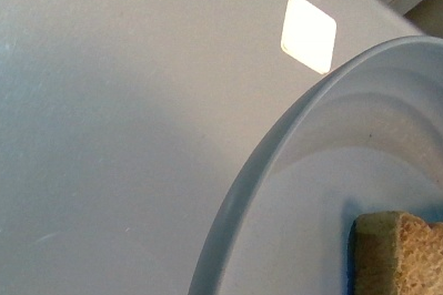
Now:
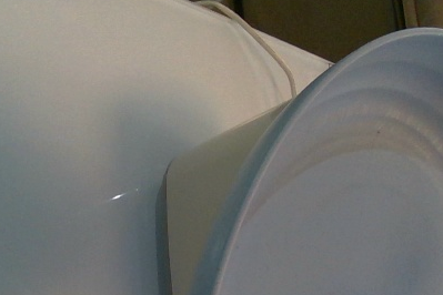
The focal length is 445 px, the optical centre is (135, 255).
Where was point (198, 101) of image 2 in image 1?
out of view
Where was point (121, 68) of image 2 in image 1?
out of view
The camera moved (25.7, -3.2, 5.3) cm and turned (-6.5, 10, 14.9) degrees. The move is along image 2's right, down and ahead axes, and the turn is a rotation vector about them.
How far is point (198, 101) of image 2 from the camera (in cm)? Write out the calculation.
Match in image 1: out of view, so can't triangulate
Depth ≈ 50.8 cm
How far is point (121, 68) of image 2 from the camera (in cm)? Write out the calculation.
Match in image 1: out of view, so can't triangulate
Depth ≈ 45.8 cm
